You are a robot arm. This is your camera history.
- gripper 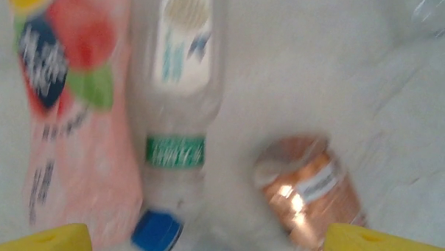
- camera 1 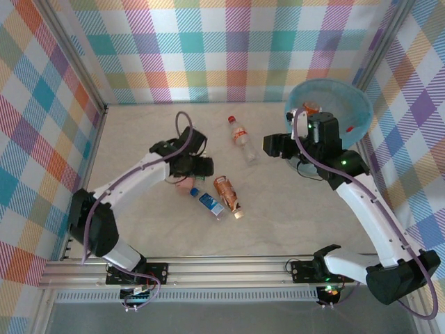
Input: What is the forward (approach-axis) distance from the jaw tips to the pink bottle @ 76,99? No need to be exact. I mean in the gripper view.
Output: Looks like 8 centimetres.
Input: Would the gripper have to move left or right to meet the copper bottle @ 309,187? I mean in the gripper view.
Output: Confirmed: right.
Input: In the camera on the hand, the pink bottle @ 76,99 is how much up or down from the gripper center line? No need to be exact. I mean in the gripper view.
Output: Looks like 2 centimetres up.
